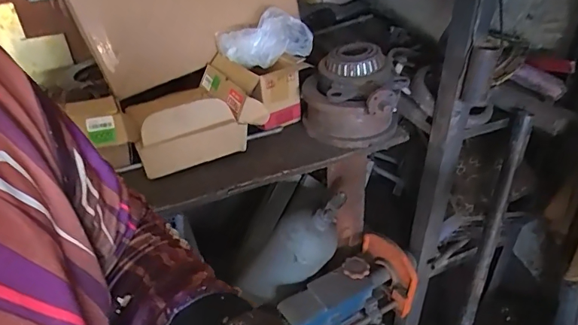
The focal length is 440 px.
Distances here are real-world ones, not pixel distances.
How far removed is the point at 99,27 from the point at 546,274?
147.1 cm

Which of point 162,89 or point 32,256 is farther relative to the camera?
point 162,89

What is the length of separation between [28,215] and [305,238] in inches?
34.82

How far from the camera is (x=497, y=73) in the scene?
1.01m

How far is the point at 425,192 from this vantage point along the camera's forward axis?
1010 mm

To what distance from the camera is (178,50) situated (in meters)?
1.16

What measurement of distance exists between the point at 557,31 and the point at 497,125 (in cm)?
33.7

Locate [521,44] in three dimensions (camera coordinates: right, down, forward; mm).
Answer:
(580, -296, 1087)

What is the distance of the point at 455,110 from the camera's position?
893 millimetres

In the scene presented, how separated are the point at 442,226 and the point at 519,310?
58.7cm

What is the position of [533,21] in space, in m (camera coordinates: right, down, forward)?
(0.648, -0.374, 1.152)

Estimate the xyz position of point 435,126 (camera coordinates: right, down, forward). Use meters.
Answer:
(0.324, -0.081, 0.963)

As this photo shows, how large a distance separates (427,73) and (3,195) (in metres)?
0.97

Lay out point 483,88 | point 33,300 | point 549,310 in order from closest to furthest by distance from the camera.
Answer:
point 33,300
point 483,88
point 549,310

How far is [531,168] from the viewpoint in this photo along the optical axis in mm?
1103

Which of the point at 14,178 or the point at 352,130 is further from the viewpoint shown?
the point at 352,130

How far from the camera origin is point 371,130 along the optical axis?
37.21 inches

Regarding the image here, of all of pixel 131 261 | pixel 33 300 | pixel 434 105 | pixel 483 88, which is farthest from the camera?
pixel 434 105

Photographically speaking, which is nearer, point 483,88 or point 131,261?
point 131,261

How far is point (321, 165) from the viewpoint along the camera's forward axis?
0.94 meters

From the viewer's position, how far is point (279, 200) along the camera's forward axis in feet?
4.18

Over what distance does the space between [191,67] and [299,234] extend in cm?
51.8

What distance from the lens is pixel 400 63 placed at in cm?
107.9
